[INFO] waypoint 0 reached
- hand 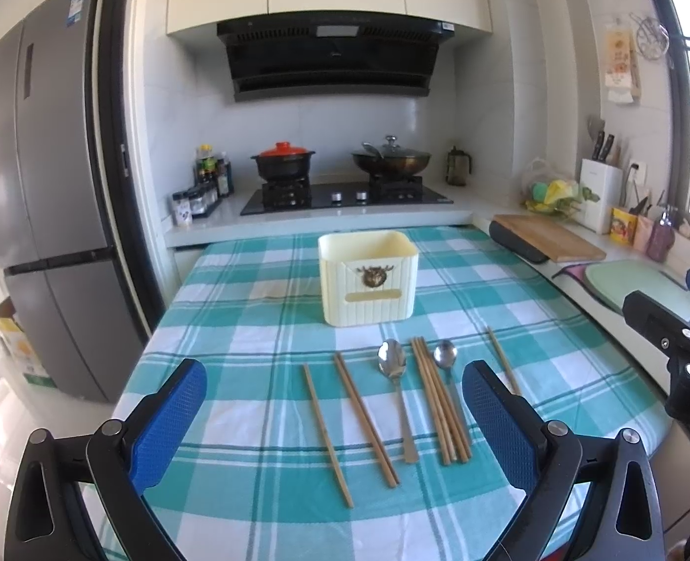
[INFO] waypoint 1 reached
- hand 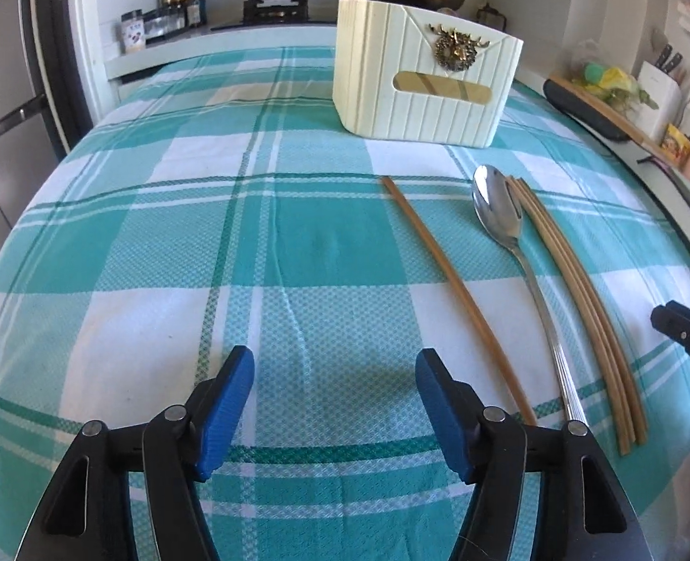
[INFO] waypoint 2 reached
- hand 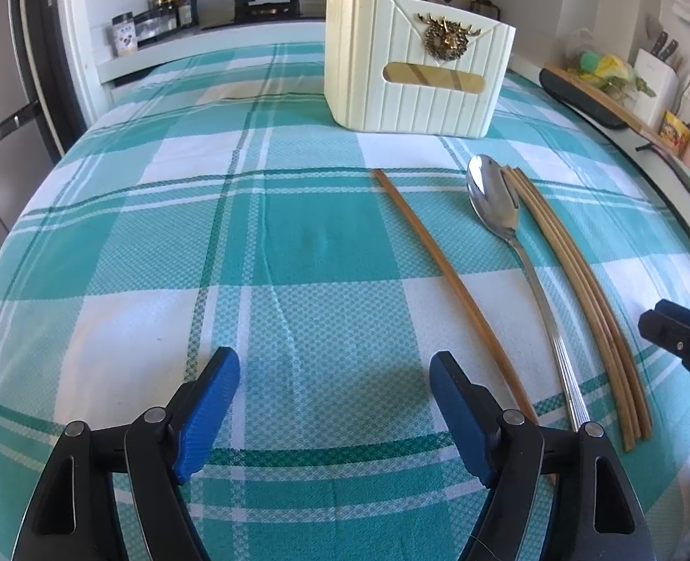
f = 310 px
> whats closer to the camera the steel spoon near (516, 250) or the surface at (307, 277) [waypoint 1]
The surface at (307, 277) is nearer.
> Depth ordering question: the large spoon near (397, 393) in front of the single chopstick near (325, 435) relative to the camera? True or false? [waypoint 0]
false
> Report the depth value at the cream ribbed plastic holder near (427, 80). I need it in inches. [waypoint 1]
Depth: 8.1 inches.
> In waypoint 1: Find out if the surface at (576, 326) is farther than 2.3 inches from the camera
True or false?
true
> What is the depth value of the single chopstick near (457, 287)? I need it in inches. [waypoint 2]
The single chopstick near (457, 287) sits about 5.8 inches away.
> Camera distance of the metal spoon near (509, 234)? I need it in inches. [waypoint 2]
The depth is 6.8 inches.
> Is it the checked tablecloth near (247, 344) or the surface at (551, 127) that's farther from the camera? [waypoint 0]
The surface at (551, 127) is further.
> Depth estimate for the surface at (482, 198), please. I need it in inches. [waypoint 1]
The camera is 7.3 inches from the surface at (482, 198).
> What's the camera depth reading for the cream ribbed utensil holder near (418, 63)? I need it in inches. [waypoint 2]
It's 7.6 inches away.
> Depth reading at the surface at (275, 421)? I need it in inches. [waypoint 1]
4.2 inches.
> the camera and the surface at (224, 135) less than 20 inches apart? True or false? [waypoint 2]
true
